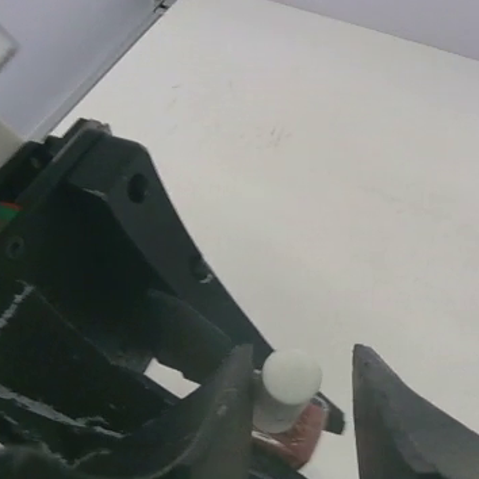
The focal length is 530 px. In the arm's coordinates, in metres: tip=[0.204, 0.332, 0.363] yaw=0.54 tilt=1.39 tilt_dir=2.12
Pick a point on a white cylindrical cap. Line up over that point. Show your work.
White cylindrical cap: pixel (290, 371)
Spot straight below the gripper: (303, 358)
Offset right in the picture ≈ -0.003 m
Offset up in the picture ≈ -0.007 m
Picture right, in the arm's axes = (cos(yaw), sin(yaw)) = (cos(0.54), sin(0.54)) = (0.858, 0.514)
Picture up, in the arm's axes = (-sin(yaw), cos(yaw)) = (-0.514, 0.858)
Move = offset right × picture right + offset up × picture up = -0.003 × (0.858, 0.514) + (-0.007) × (-0.514, 0.858) = (0.001, -0.008) m
Goal = tip + move = (0.204, 0.332) + (0.001, -0.008) = (0.205, 0.324) m
Distance to move = √(0.001² + (-0.008)²) = 0.008 m
Lined up before moving (within 0.02 m)? 0.008 < 0.02, so yes
